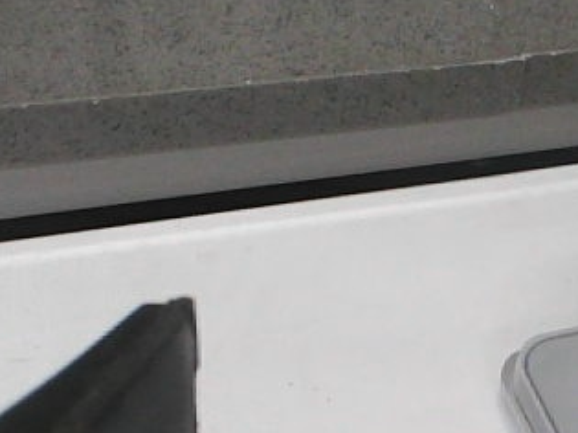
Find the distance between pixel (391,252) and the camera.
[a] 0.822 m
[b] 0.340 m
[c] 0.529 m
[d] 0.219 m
[c]
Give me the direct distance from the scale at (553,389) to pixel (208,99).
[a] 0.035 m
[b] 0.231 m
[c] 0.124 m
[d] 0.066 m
[b]
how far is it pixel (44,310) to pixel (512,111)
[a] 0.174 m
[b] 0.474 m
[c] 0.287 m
[c]
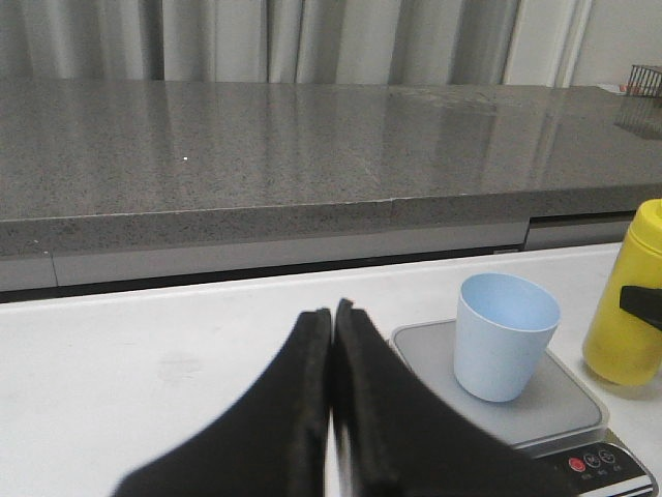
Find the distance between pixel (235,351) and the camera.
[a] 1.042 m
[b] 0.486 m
[b]
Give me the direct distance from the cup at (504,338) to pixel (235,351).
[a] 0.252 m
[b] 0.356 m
[a]
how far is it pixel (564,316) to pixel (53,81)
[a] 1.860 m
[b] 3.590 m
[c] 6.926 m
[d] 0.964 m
[d]
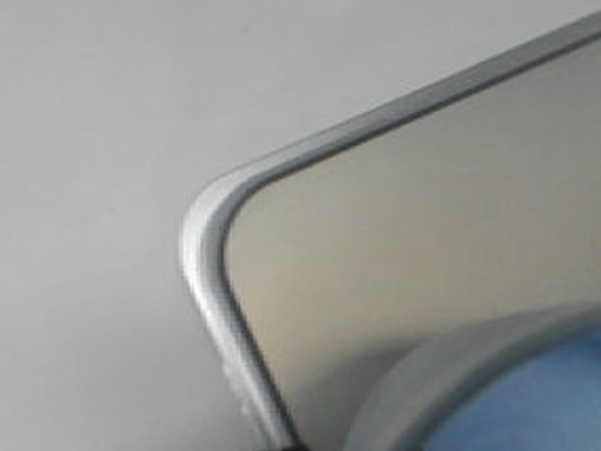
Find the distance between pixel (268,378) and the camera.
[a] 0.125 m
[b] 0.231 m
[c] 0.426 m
[b]
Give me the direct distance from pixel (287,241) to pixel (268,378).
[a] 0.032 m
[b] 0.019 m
[a]
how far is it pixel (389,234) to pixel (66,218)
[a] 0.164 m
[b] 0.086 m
[b]
